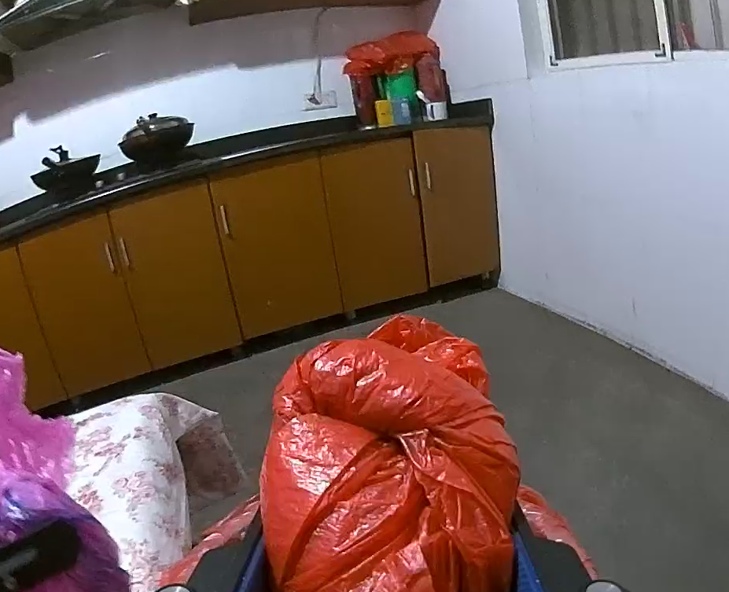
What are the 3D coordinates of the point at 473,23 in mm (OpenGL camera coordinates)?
(454, 1235, -1876)

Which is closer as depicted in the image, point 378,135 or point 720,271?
point 720,271

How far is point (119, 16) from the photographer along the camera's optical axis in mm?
1765

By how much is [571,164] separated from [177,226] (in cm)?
141.9

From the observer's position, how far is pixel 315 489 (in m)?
0.09

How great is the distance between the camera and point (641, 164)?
130.1cm

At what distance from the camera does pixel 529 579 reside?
0.07 meters

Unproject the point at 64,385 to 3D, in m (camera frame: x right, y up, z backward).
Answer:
(-1.181, -0.297, -1.613)

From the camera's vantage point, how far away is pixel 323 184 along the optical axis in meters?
1.81

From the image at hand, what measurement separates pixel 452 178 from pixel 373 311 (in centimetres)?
65.9

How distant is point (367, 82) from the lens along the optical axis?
218.5cm

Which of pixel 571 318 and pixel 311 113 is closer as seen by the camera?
pixel 571 318

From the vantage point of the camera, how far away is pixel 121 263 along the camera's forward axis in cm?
160.9

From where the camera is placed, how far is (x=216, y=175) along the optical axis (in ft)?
5.45

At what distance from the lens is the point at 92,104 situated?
6.144 feet

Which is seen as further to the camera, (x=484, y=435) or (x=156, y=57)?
(x=156, y=57)

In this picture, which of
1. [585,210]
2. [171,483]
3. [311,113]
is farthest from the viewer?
[311,113]

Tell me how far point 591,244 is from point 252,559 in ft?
5.71

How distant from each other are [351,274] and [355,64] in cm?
106.3

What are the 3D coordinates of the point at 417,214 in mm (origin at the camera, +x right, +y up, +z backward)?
(212, 340, -1977)

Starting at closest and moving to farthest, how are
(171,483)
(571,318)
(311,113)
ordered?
(171,483), (571,318), (311,113)

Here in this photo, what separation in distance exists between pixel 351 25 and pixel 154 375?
1894 mm

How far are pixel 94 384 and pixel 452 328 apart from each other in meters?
1.42
